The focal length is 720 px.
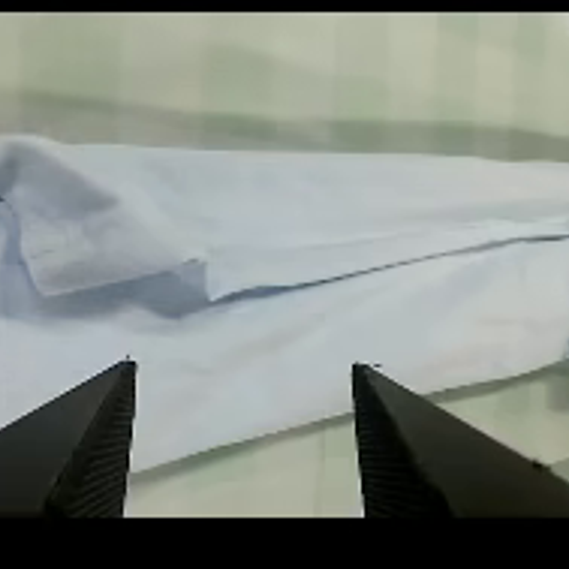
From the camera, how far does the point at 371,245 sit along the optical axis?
0.38 metres

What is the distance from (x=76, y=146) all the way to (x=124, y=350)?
83mm

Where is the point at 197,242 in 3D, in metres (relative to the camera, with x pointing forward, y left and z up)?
(0.308, 0.037, 0.018)

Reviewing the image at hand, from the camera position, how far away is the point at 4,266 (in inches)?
10.06

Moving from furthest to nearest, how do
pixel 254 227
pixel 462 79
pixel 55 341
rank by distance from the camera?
pixel 462 79
pixel 254 227
pixel 55 341

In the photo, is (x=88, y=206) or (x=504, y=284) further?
(x=504, y=284)

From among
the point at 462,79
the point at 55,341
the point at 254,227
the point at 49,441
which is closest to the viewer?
the point at 49,441

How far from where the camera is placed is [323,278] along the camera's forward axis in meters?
0.36

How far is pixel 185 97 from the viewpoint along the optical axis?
0.30 metres

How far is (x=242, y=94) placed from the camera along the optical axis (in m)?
0.32

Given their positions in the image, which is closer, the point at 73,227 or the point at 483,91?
the point at 73,227

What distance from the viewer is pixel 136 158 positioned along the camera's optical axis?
0.944 ft

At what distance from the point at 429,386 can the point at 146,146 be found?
22.0 centimetres

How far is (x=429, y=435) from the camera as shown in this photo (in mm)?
92

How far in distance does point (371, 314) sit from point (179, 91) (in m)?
0.16

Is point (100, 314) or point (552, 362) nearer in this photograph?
point (100, 314)

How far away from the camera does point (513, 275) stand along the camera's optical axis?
467 mm

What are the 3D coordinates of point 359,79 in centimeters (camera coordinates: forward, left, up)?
(36.8, -3.8, 10.4)

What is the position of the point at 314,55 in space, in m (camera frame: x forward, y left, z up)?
(0.348, -0.014, 0.110)

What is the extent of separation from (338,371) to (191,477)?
0.10 meters

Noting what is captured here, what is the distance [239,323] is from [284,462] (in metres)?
0.07

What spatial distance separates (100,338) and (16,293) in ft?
0.13

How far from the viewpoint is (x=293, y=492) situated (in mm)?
354
